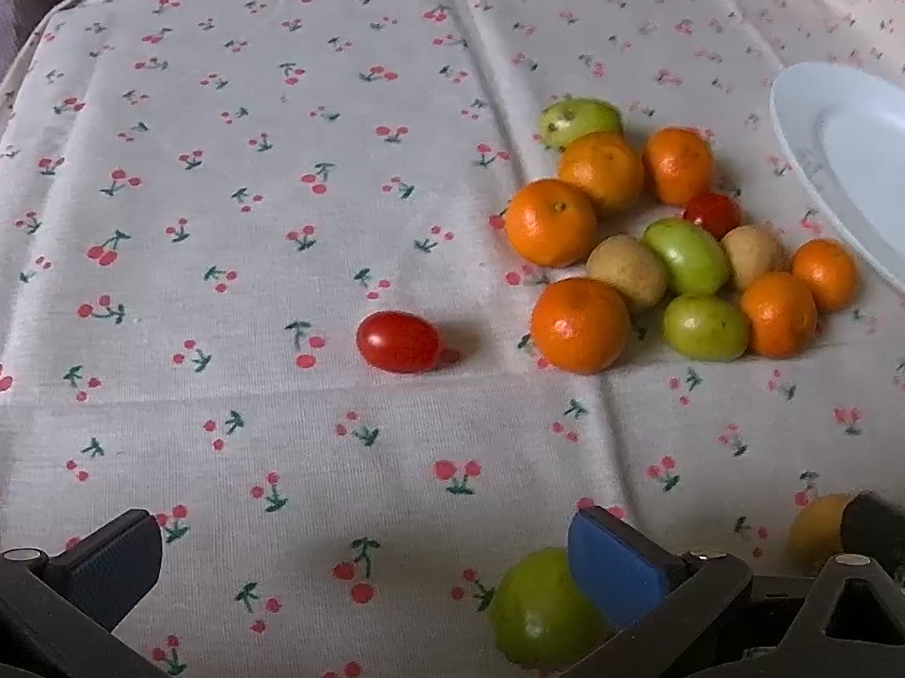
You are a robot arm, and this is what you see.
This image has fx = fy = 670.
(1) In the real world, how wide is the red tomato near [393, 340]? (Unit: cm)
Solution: 2.6 centimetres.
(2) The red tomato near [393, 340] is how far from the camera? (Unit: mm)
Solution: 205 millimetres.
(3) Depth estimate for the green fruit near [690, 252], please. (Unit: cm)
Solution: 21.4 centimetres.
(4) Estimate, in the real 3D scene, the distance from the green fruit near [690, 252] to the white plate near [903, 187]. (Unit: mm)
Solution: 191 millimetres.
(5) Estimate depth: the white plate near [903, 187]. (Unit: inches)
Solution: 10.5 inches.
